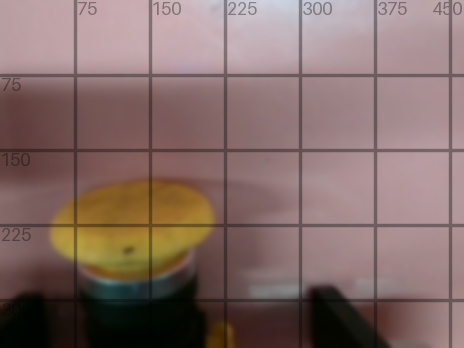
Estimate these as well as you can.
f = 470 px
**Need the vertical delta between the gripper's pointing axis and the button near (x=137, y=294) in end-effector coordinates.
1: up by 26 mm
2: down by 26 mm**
1: up by 26 mm

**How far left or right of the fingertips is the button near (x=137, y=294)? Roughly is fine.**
left by 8 mm

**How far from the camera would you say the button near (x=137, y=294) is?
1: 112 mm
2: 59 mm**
1: 112 mm

